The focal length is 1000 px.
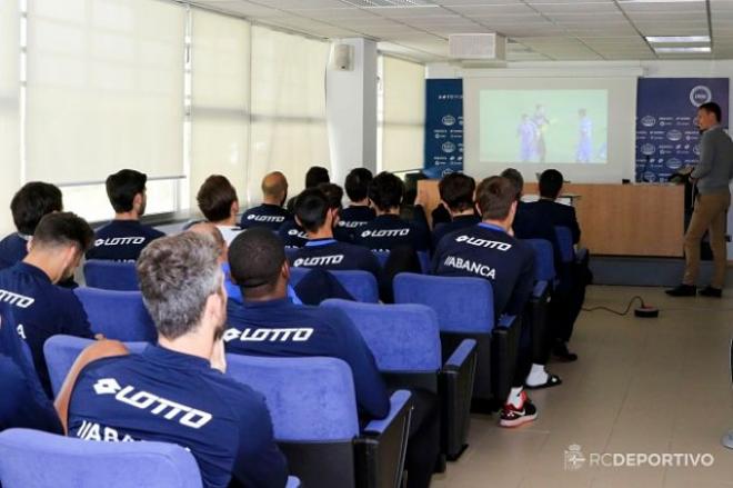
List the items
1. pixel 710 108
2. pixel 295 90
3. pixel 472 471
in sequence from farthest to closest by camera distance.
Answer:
pixel 295 90
pixel 710 108
pixel 472 471

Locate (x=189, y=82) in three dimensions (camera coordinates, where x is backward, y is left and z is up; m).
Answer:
(-9.08, 1.60, 1.46)

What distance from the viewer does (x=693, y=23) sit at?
9.48 meters

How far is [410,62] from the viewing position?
48.8 ft

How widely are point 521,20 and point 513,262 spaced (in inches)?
206

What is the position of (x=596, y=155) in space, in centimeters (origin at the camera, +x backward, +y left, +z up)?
(-1375, -316, 122)

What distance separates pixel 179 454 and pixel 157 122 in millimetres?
7042

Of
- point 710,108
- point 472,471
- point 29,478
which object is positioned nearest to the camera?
point 29,478

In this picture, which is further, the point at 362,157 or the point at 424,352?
the point at 362,157

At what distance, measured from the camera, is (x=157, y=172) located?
28.3ft

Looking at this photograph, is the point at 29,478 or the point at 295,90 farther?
the point at 295,90

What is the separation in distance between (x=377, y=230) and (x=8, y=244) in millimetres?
2216

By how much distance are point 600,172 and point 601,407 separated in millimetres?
8590

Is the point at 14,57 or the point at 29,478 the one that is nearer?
the point at 29,478

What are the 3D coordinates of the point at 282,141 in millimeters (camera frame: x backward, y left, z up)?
(-11000, 919, 1120)

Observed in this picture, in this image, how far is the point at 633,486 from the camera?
14.0 ft

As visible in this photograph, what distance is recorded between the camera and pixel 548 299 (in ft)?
18.6

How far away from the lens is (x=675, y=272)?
10.3 m

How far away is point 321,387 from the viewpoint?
2.73 m

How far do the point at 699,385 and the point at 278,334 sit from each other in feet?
12.8

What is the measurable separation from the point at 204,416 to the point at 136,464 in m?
0.22

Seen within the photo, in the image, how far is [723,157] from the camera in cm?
952

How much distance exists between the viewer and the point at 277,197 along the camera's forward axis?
7.17 meters
